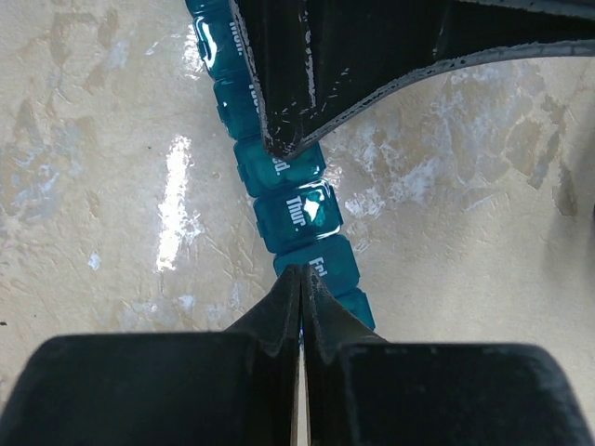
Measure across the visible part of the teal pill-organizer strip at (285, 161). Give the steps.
Actual size: about 4.0 cm
Opposite edges: (241, 177), (320, 150)
Apparent size = sqrt((320 - 241)^2 + (177 - 150)^2) = 83 px
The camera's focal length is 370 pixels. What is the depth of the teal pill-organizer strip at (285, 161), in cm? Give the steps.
Distance = focal length * actual size / apparent size = 370 * 4.0 / 83 = 17.8 cm
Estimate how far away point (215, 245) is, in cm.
20.0
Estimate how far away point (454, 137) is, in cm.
20.2
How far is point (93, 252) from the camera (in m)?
0.196
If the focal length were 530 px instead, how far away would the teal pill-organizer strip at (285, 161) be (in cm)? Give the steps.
Distance = focal length * actual size / apparent size = 530 * 4.0 / 83 = 25.5 cm
